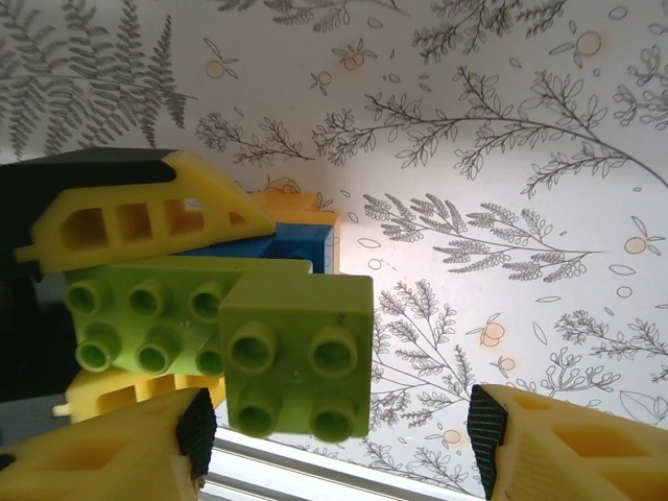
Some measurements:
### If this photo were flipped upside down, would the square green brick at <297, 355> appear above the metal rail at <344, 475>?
no

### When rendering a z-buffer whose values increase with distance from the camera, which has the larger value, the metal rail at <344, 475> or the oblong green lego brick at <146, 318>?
the metal rail

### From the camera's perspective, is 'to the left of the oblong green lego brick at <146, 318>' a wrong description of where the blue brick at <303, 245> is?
yes

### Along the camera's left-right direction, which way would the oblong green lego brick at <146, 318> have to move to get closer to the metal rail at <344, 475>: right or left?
right

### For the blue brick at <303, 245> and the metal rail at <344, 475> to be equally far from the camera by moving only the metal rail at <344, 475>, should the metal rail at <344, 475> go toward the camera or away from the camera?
toward the camera

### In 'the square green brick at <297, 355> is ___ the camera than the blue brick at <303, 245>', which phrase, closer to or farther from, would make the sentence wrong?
farther from

